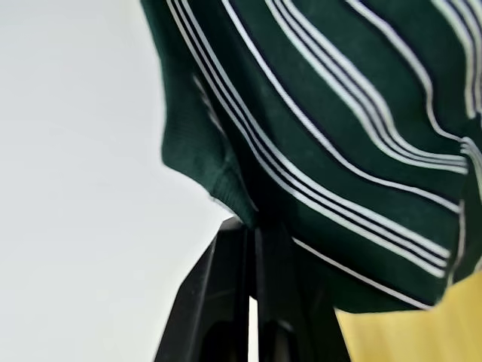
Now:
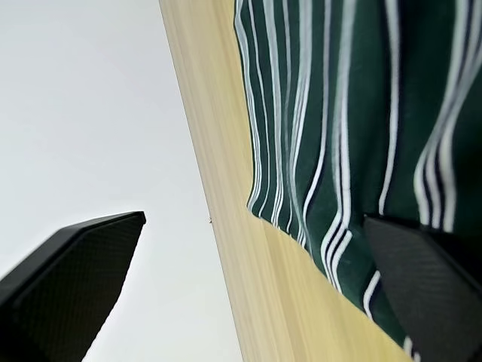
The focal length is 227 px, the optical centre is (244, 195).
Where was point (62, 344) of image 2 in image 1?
on the gripper
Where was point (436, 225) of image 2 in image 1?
on the gripper
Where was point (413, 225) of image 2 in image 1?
on the gripper
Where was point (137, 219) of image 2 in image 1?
on the gripper
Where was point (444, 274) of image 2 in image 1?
on the gripper
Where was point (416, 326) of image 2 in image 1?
on the gripper
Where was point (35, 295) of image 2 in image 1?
on the gripper
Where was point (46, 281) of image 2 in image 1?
on the gripper
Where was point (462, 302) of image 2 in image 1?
on the gripper
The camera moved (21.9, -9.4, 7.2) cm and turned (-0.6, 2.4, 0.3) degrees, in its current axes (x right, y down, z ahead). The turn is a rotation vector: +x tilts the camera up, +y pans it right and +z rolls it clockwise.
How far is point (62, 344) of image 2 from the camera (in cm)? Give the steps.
In image 1: it moves with the camera, so can't triangulate
Depth by eye ≈ 5.3 cm
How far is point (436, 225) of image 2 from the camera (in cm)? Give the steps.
In image 1: it moves with the camera, so can't triangulate
Depth by eye ≈ 6.1 cm
